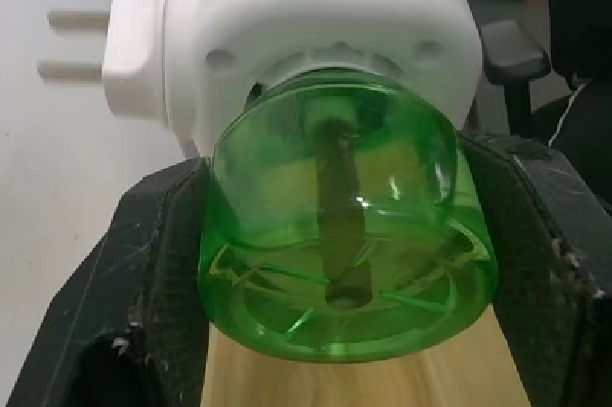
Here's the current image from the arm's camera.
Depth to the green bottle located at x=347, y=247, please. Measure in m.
0.082m
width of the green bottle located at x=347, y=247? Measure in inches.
1.6in
